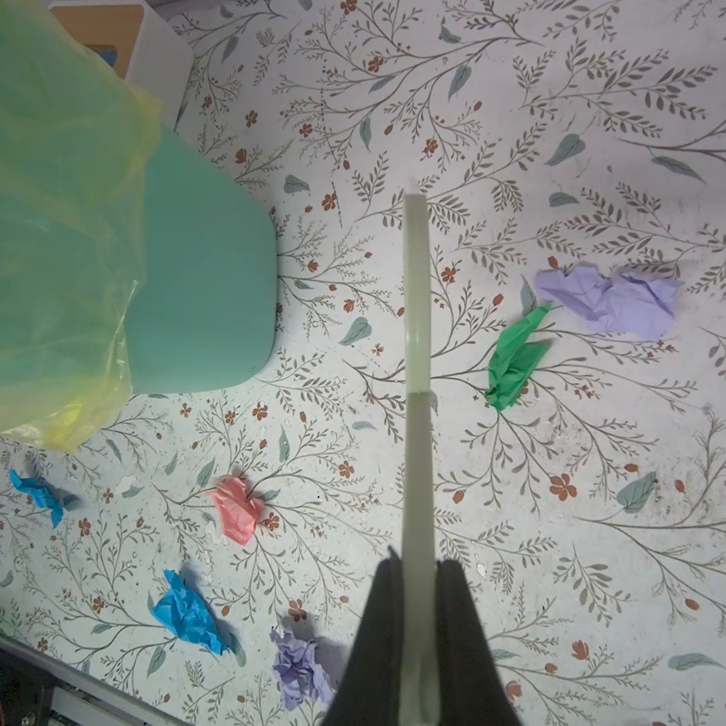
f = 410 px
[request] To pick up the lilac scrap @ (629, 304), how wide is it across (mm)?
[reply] I'd say 37 mm.
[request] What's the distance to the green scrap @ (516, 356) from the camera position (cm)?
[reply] 31.5 cm or so.
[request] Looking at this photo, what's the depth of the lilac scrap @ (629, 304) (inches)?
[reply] About 11.2 in.
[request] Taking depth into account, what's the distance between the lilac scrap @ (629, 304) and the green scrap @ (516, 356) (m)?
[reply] Best guess: 0.086 m.
